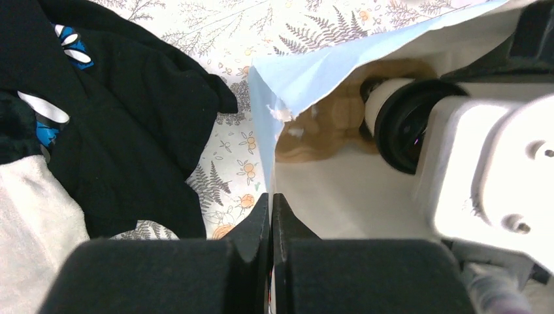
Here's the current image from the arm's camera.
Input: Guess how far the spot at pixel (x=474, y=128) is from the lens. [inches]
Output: about 3.1 inches
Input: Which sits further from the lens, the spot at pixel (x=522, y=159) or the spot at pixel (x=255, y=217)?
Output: the spot at pixel (x=255, y=217)
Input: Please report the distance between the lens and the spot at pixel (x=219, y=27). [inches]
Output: about 15.0 inches
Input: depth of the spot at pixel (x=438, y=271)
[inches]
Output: about 1.2 inches
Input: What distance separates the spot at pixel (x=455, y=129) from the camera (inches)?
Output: about 3.2 inches
